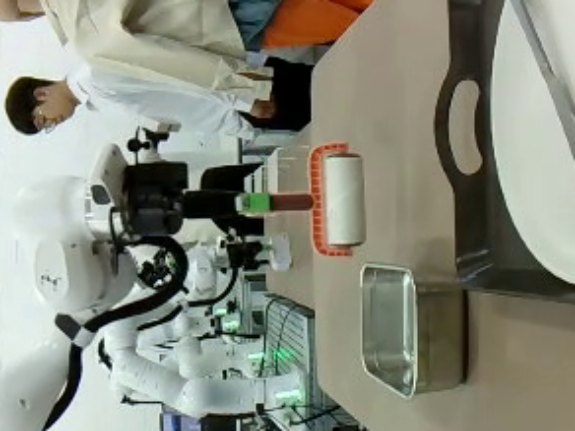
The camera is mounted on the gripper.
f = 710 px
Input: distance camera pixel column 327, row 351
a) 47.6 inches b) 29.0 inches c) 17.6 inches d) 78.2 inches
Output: a
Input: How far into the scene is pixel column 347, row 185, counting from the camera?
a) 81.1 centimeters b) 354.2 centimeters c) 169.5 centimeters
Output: a
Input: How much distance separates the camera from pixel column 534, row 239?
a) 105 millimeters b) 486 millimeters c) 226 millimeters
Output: b
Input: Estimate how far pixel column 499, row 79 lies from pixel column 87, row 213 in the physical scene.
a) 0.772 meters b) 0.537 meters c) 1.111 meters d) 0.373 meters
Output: b
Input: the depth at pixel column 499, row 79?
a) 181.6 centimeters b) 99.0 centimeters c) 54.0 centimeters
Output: c
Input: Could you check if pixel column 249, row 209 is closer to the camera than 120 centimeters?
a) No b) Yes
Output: b
